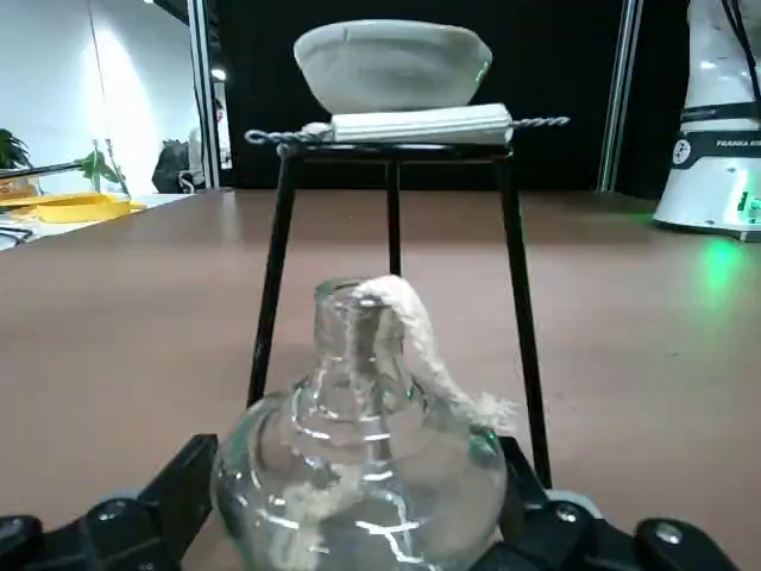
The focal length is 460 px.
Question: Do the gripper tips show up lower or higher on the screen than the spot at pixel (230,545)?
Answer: higher

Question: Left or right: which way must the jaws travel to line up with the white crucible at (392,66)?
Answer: right

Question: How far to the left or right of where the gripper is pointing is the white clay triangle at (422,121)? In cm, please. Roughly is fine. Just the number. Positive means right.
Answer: 2

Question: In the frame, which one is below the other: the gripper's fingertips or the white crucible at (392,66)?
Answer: the gripper's fingertips

